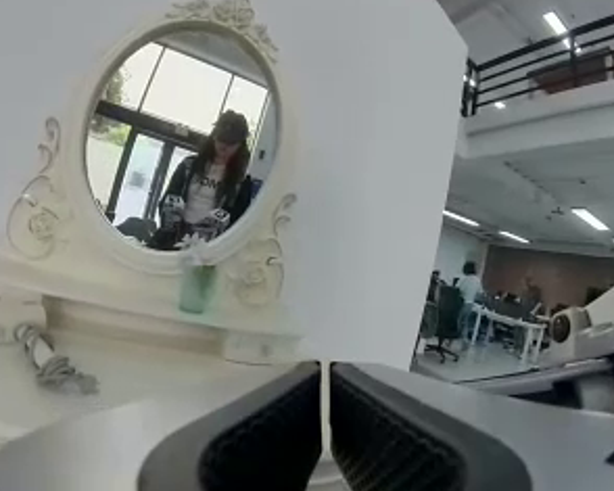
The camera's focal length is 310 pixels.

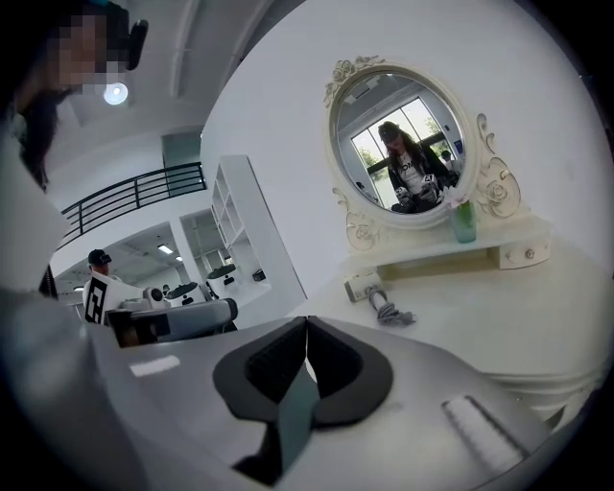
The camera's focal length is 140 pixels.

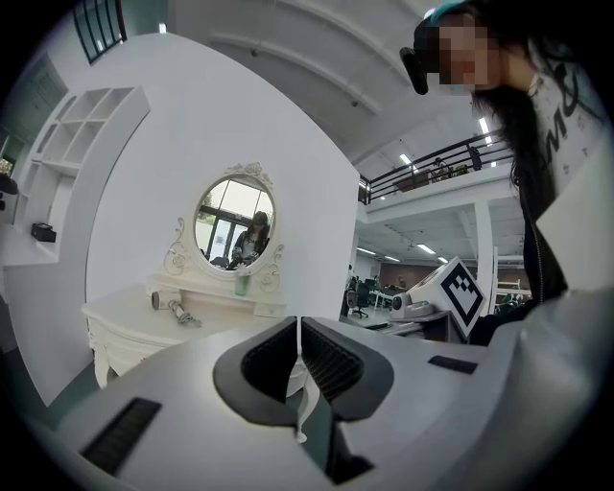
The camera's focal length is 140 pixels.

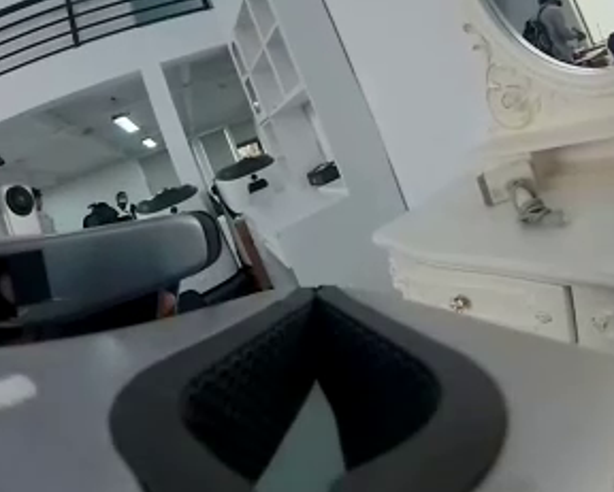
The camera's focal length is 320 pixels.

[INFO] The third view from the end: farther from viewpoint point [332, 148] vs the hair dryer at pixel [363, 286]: point [332, 148]
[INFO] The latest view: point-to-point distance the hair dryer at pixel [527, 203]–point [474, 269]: 15.0 cm
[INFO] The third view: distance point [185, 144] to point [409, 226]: 387.5 cm
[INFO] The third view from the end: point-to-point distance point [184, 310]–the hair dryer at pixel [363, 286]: 43.7 cm
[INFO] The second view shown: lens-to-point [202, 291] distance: 226.3 cm
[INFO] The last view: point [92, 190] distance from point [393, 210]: 496.3 cm
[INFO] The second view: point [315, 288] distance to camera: 103.6 cm
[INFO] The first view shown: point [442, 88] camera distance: 95.7 cm
